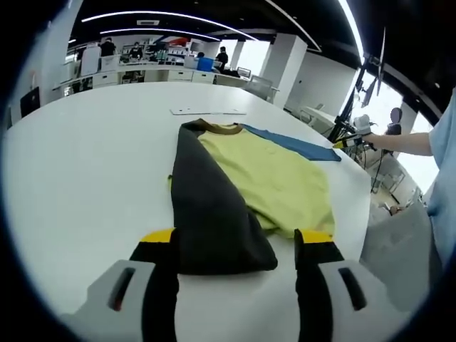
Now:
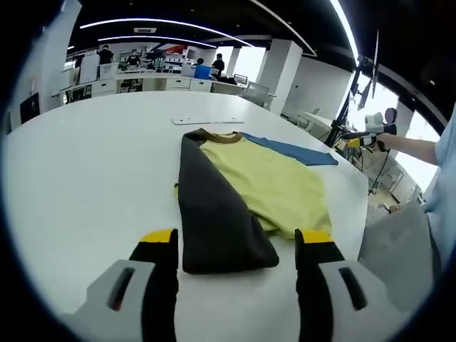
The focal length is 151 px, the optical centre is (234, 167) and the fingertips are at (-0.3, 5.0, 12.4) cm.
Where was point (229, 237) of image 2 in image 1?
[225, 235]
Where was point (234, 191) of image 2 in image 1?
[232, 184]
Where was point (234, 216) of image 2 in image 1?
[231, 211]
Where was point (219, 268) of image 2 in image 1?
[214, 269]
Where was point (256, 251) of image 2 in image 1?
[253, 251]
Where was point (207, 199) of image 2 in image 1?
[202, 193]
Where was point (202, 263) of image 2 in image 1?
[198, 262]
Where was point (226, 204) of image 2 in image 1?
[222, 198]
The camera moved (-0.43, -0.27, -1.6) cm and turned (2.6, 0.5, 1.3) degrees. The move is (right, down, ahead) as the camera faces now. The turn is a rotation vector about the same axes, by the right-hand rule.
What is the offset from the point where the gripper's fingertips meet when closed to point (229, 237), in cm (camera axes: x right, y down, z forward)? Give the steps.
Same point in image 1: (225, 235)
Lens distortion: small
Without the rotation = (225, 235) rotated by (-2.6, -0.5, -1.3) degrees = (225, 244)
Shift in y = 244 - 237 = 7 px, too small to triangulate
Depth: about 15.2 cm
Right of the camera: about -0.5 cm
Down from the camera: about 7.6 cm
Offset = (right, down, depth) - fingertips = (-0.5, 7.6, 15.2) - (-0.3, 5.0, 12.4) = (-0.2, 2.6, 2.8) cm
Between the fingers? no
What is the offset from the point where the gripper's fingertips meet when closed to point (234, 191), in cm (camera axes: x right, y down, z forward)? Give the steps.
Same point in image 1: (232, 184)
Lens distortion: small
Without the rotation = (232, 184) rotated by (-2.6, -0.5, -1.3) degrees = (231, 191)
Shift in x = 231 - 234 = -3 px, too small to triangulate
Depth: about 21.8 cm
Right of the camera = (x - centre x) * depth / focal length = (234 - 234) * 21.8 / 151 = 0.0 cm
Down from the camera = (y - centre y) * depth / focal length = (191 - 167) * 21.8 / 151 = 3.5 cm
Offset = (right, down, depth) - fingertips = (0.0, 3.5, 21.8) - (-0.3, 5.0, 12.4) = (0.3, -1.5, 9.4) cm
Between the fingers? no
